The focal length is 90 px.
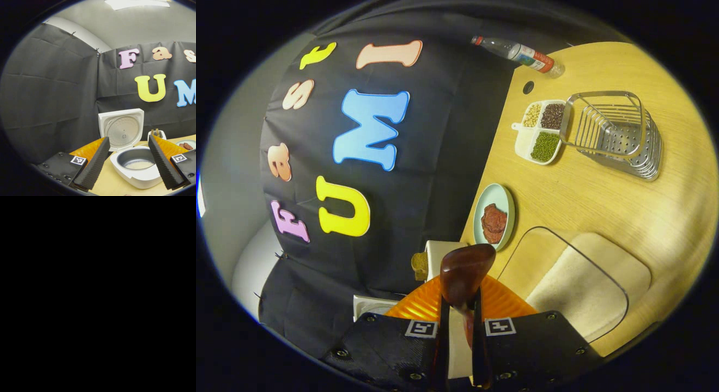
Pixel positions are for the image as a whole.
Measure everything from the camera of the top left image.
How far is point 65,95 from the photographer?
87.0 centimetres

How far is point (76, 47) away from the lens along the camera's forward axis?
100.4 cm

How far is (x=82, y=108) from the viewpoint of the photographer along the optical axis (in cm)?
103.3

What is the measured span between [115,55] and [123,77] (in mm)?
500

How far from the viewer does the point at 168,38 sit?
145.9 cm

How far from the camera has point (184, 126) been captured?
507 mm

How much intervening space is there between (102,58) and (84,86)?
0.683 m

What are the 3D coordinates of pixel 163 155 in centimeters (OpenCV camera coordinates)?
(6.5, 7.7, 5.7)

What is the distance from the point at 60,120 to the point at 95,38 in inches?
117.33

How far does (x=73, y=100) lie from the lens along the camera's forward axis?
0.940 meters

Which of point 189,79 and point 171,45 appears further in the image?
point 171,45

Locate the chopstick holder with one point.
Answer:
(156,134)

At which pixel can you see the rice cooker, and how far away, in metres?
[134,163], 0.360 metres

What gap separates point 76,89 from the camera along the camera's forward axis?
99.7cm

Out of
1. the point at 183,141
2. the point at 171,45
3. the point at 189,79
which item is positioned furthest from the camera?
the point at 171,45

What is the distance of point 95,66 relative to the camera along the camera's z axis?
1.335 metres

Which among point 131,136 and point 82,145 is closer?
point 131,136

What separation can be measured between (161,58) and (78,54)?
109.0cm

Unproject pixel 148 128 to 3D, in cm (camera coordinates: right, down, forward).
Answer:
(52.6, 39.1, 77.4)
